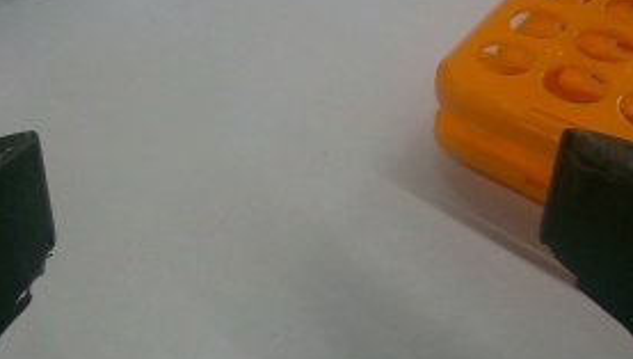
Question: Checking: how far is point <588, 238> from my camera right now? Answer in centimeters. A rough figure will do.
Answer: 8 cm

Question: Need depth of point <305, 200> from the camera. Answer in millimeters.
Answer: 203 mm

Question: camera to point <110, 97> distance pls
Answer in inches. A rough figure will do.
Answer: 10 in

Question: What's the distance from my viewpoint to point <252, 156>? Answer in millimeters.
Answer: 220 mm

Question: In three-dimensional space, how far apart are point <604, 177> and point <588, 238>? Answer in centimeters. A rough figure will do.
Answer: 1 cm

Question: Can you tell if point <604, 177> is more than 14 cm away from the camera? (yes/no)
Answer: no

